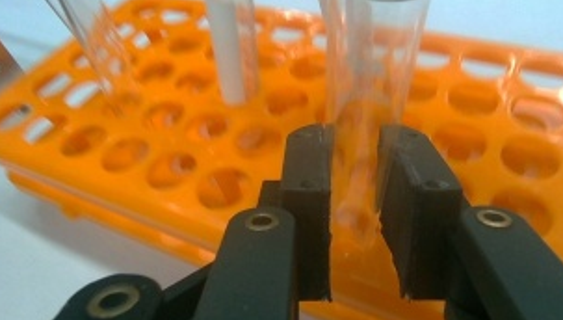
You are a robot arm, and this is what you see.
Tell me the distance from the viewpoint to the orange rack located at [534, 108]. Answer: 138 millimeters
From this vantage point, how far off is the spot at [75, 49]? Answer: 214 millimeters
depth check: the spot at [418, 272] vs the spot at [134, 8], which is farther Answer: the spot at [134, 8]
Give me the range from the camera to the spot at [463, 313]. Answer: 72 millimeters
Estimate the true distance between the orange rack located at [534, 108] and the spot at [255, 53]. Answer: 105 millimeters
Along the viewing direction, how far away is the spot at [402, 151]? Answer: 86 millimeters
